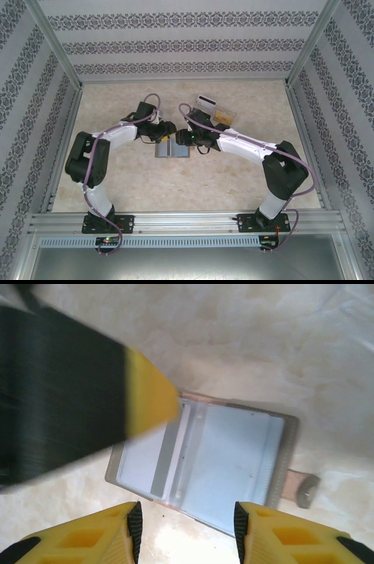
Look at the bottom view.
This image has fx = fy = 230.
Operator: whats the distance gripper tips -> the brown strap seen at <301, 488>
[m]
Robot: 0.110
